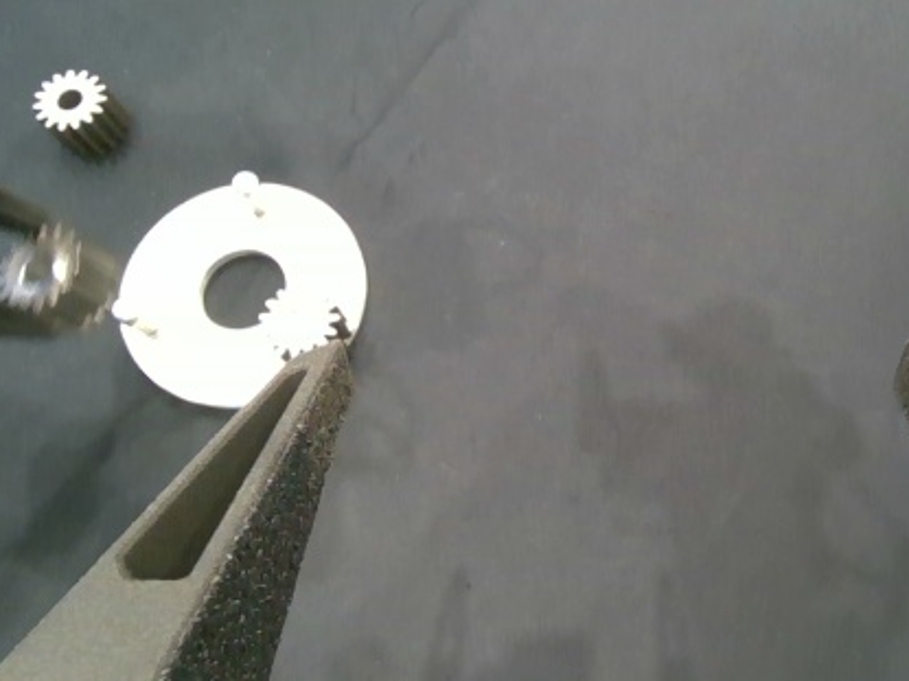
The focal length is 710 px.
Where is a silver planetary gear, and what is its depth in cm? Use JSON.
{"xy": [58, 276], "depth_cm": 28.9}
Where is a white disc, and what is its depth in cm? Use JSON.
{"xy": [213, 362], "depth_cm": 38.9}
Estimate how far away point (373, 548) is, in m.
0.371
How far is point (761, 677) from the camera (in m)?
0.355
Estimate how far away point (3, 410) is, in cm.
39.0
